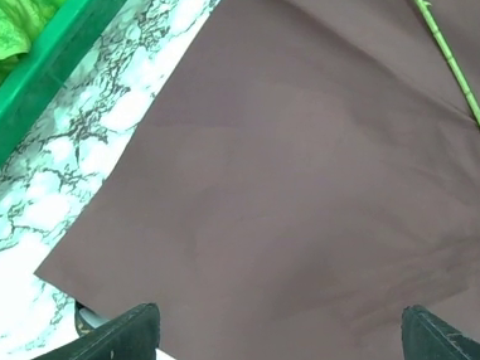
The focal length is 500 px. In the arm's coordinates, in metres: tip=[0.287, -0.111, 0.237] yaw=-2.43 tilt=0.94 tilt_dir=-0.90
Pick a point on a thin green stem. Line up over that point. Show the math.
Thin green stem: at (423, 5)
Where the gripper would land: (274, 298)
Gap right in the image: about 0.113 m
Gap up in the image: about 0.222 m
Image right, in the arm's axes = (cos(yaw), sin(yaw)) = (cos(-2.43), sin(-2.43)) = (-0.757, -0.653)
Image up, in the arm's axes = (-sin(yaw), cos(yaw)) = (0.653, -0.757)
Move = gap right * image right + gap up * image up = 0.113 * (-0.757, -0.653) + 0.222 * (0.653, -0.757) = (0.059, -0.242) m
Target = tip + move = (0.287, -0.111) + (0.059, -0.242) = (0.346, -0.353) m
Distance to move = sqrt(0.059^2 + (-0.242)^2) = 0.249 m
Already lined up (within 0.02 m)? 0.249 >= 0.02, so no
